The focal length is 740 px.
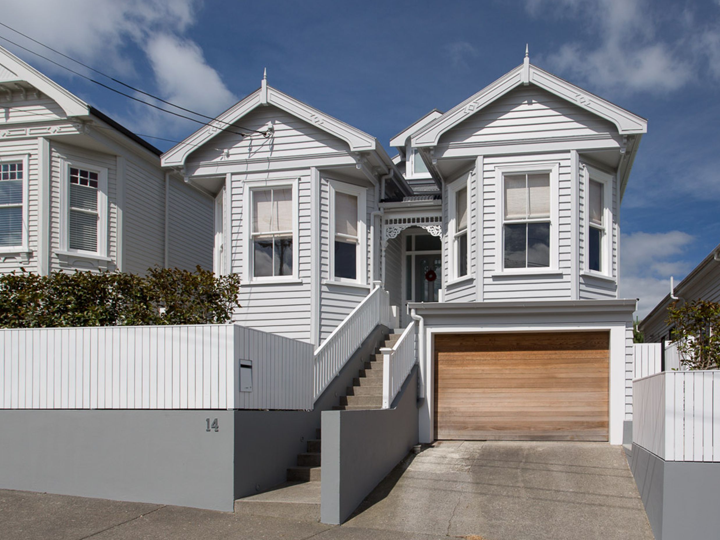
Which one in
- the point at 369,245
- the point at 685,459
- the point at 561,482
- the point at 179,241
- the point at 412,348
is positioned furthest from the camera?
the point at 179,241

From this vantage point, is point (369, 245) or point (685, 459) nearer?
point (685, 459)

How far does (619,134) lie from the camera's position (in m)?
13.3

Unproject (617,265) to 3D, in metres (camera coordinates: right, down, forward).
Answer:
(4.90, -0.08, 13.94)

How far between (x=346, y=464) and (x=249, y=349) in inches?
75.1

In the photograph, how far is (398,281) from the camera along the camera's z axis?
17.2 meters

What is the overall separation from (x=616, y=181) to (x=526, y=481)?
680cm

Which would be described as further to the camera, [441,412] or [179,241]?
[179,241]

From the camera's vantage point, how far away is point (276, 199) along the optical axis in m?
15.1

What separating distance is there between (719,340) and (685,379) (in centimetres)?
134

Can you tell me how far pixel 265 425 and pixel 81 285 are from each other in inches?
137

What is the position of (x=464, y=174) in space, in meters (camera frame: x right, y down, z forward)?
(2.04, -1.86, 14.33)

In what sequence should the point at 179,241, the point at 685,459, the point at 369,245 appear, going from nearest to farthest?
the point at 685,459 < the point at 369,245 < the point at 179,241

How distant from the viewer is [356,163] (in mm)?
14638

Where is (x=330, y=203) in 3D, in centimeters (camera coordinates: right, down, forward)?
(-58, -134, 1488)

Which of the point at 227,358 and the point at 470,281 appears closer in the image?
the point at 227,358

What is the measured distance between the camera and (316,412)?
11.3 meters

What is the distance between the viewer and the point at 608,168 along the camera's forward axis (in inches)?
556

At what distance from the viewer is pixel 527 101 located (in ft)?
45.6

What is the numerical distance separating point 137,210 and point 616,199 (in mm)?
10272

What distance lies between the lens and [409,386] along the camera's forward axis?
40.5 ft

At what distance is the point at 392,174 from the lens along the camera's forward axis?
53.0 ft

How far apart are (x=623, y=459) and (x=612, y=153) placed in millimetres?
5645
